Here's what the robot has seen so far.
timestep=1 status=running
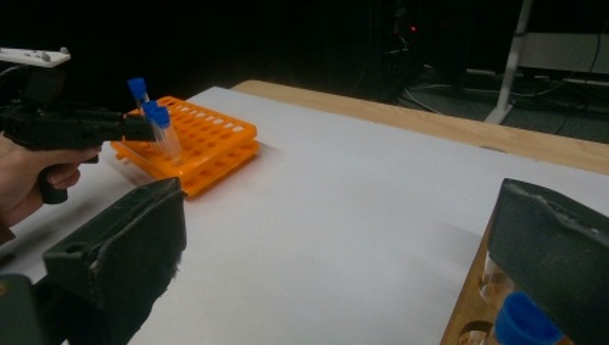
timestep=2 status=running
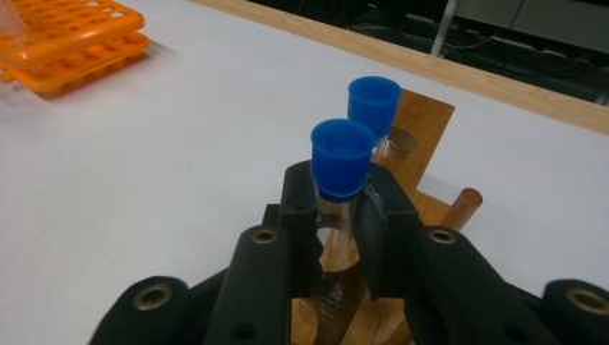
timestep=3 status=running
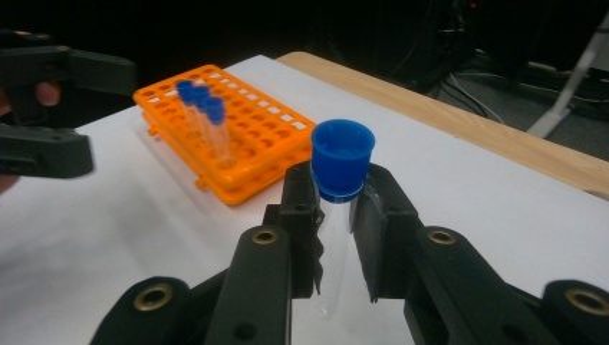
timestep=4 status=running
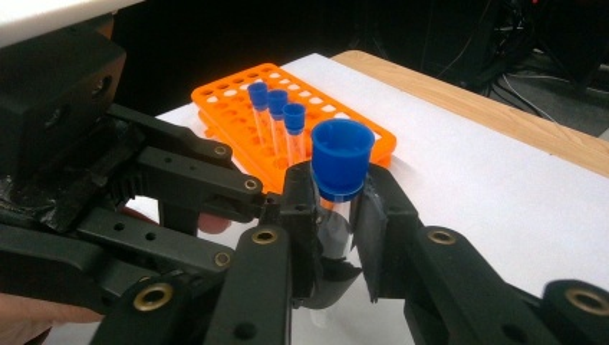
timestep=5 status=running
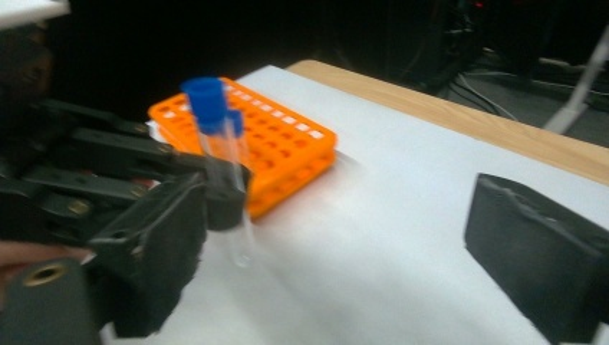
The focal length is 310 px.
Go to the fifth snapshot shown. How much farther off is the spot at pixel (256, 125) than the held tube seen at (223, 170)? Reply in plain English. Behind the held tube seen at (223, 170), at a greater camera distance, sits the spot at pixel (256, 125), by 21.7 cm.
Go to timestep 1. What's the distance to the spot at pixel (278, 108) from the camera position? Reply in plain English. Measured from the camera, the spot at pixel (278, 108) is 54.6 cm away.
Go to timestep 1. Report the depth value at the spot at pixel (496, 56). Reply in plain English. The image puts the spot at pixel (496, 56) at a depth of 185.7 cm.
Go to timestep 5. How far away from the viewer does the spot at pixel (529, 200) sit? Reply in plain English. The spot at pixel (529, 200) is at a depth of 6.9 cm.
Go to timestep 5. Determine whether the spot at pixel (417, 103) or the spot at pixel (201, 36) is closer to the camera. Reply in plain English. Measured from the camera, the closer of the spot at pixel (417, 103) and the spot at pixel (201, 36) is the spot at pixel (417, 103).
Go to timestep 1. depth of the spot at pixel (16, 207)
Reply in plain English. Measured from the camera, the spot at pixel (16, 207) is 31.3 cm away.
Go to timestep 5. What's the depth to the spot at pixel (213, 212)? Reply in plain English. Looking through the camera, the spot at pixel (213, 212) is about 14.4 cm away.
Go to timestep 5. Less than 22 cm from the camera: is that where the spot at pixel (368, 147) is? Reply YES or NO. NO
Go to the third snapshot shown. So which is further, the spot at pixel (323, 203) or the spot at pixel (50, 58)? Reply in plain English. Looking at the spot at pixel (323, 203) and the spot at pixel (50, 58), the one further back is the spot at pixel (50, 58).
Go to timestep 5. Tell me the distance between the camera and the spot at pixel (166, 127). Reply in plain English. The z-distance from the camera to the spot at pixel (166, 127) is 38.1 cm.
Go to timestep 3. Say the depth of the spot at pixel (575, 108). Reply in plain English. The z-distance from the camera to the spot at pixel (575, 108) is 146.6 cm.
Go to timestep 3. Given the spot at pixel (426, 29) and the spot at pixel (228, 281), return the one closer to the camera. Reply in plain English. Comparing the spot at pixel (426, 29) and the spot at pixel (228, 281), the smaller distance from the camera belongs to the spot at pixel (228, 281).
